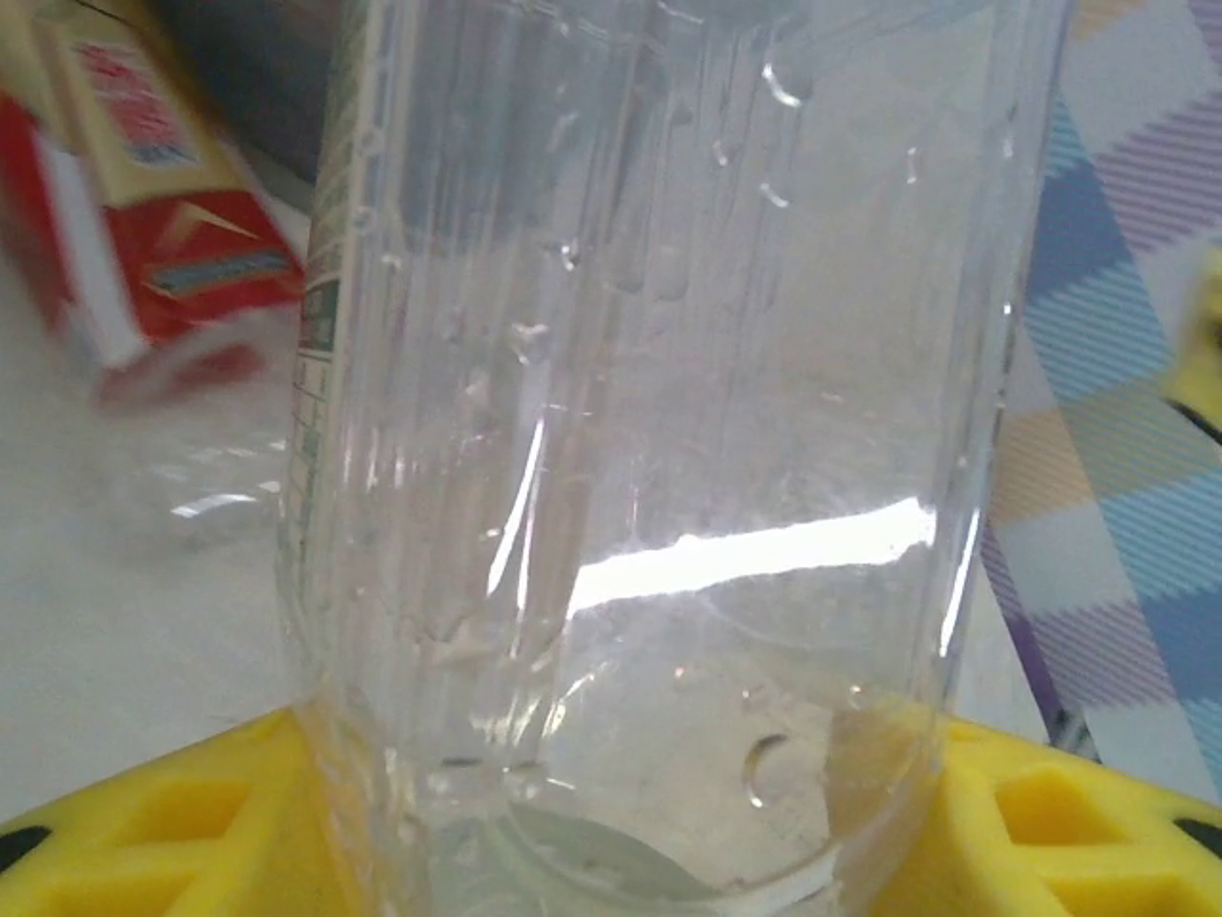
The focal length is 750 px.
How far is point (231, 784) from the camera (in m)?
0.07
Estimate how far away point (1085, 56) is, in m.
0.58
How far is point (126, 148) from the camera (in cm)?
19.7
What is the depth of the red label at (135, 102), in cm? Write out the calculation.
Real span ≈ 3.8 cm
Edge pixels: (102, 44), (171, 167)
Span in the image = sqrt((171 - 102)^2 + (167 - 44)^2) = 141 px
Depth = focal length * real span / span in the image = 750 * 3.8 / 141 = 20.2 cm
